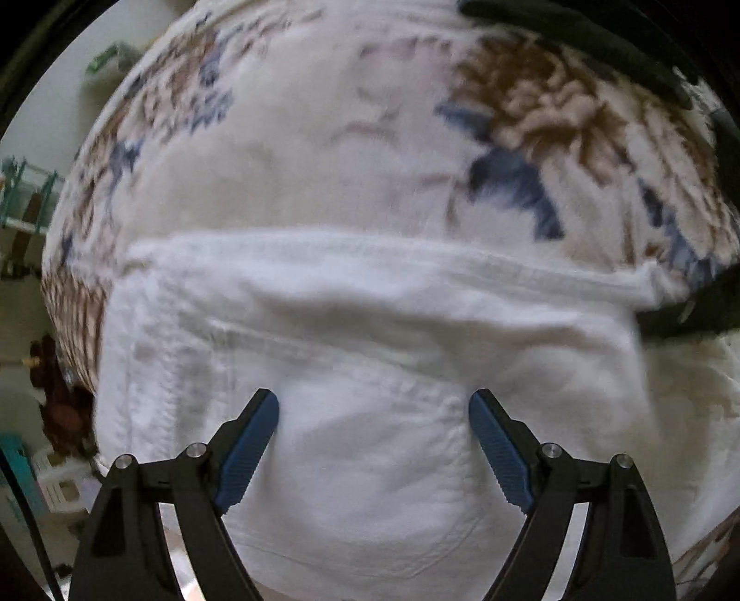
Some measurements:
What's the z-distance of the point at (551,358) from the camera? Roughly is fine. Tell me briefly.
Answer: Somewhere near 110 millimeters.
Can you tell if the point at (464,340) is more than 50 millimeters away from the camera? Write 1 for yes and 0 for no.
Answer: 1
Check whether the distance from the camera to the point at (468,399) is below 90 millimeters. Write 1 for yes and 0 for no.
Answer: 0
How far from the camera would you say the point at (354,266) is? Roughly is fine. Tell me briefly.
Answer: About 123 millimeters.
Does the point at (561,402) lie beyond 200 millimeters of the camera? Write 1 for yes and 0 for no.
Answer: 0
